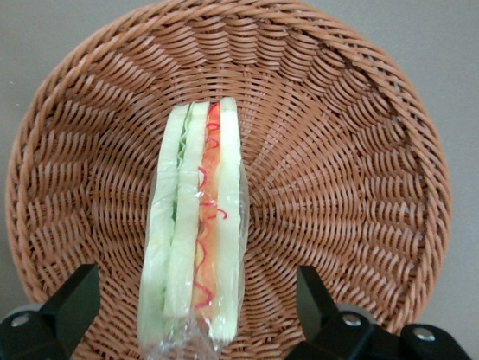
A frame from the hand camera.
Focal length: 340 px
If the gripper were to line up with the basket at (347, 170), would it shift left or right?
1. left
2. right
2. right
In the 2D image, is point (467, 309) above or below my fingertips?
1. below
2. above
1. below
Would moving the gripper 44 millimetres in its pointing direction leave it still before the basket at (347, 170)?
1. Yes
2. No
1. Yes
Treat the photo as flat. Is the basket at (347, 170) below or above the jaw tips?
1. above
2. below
1. above
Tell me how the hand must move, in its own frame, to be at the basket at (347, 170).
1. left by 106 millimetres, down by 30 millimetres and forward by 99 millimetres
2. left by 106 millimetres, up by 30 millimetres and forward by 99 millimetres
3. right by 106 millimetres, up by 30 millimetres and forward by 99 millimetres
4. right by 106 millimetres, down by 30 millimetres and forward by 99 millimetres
3. right by 106 millimetres, up by 30 millimetres and forward by 99 millimetres
